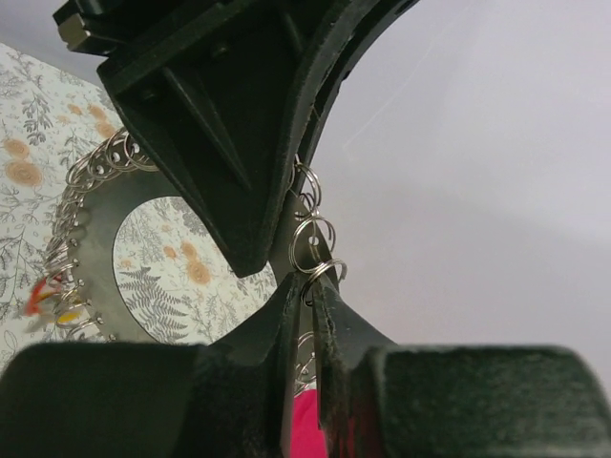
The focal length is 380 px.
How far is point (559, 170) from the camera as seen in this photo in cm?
56.6

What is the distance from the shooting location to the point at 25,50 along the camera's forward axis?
61.8 cm

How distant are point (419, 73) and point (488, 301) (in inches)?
17.45

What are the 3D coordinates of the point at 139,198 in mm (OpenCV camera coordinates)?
(-82, -17, 181)

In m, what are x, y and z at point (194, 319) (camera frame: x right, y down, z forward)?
(-0.167, 0.125, 0.542)

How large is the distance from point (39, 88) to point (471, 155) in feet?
2.28

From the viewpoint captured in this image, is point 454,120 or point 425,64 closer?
point 454,120

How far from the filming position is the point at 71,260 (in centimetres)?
18.7

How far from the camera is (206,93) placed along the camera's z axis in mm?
122

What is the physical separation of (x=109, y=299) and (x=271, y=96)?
14.6cm

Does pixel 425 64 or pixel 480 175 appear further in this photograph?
pixel 425 64

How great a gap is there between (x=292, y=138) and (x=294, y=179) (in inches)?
0.93

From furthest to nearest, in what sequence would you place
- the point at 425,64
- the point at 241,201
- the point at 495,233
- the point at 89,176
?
the point at 425,64 > the point at 495,233 > the point at 89,176 > the point at 241,201

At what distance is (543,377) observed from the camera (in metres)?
0.03

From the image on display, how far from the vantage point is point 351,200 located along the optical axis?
0.77 meters

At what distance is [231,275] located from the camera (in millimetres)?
658

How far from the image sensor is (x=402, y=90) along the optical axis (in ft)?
2.41
